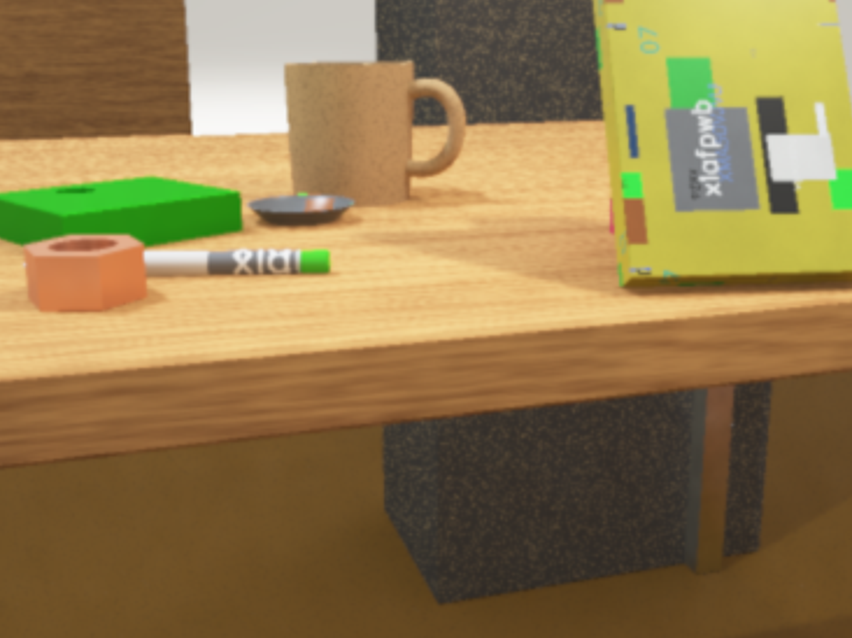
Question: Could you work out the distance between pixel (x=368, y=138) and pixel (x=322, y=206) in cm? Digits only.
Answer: 5

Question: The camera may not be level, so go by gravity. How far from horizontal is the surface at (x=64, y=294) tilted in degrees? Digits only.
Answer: 90

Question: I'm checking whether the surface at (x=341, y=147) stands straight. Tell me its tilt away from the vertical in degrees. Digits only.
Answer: 2

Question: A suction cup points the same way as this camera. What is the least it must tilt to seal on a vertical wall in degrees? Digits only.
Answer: 16

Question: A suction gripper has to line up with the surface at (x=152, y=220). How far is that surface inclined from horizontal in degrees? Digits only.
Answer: 90

